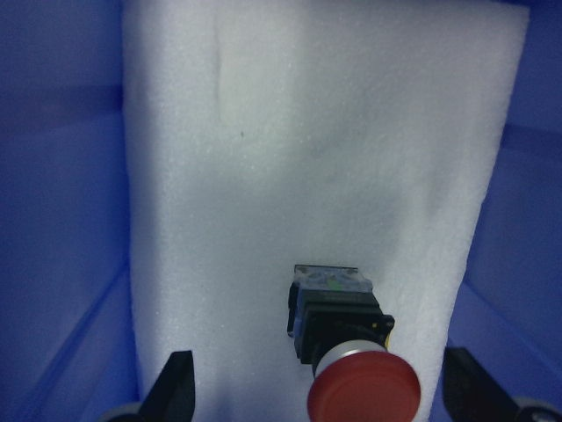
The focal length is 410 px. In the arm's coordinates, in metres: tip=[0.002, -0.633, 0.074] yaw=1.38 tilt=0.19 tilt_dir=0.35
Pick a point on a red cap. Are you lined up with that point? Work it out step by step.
Red cap: pixel (362, 390)
Where the gripper would land: (314, 358)
Error right in the image ~ 0.009 m
Error up in the image ~ 0.009 m, ignoring height (the point only appears below the landing spot because of the viewpoint)
Image right, in the arm's axes = (cos(yaw), sin(yaw)) = (cos(1.38), sin(1.38)) = (0.190, 0.982)
Image up, in the arm's axes = (-sin(yaw), cos(yaw)) = (-0.982, 0.190)
Move = error right * image right + error up * image up = 0.009 * (0.190, 0.982) + 0.009 * (-0.982, 0.190) = (-0.007, 0.011) m
Goal = tip + move = (0.002, -0.633) + (-0.007, 0.011) = (-0.005, -0.622) m
Length of the move = sqrt((-0.007)**2 + 0.011**2) = 0.013 m
Lined up (within 0.02 m)? 0.013 < 0.02, so yes
